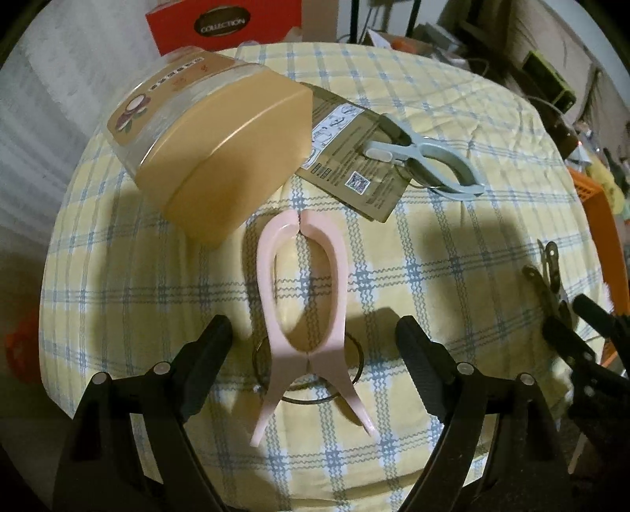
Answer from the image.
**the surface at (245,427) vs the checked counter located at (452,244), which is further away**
checked counter located at (452,244)

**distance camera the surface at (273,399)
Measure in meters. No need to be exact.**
0.09

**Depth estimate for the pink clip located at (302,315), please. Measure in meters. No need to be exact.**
0.12

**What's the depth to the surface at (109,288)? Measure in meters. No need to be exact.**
0.12

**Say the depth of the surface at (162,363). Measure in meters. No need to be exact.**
0.07

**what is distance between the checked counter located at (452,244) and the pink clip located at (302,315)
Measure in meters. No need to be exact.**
0.10

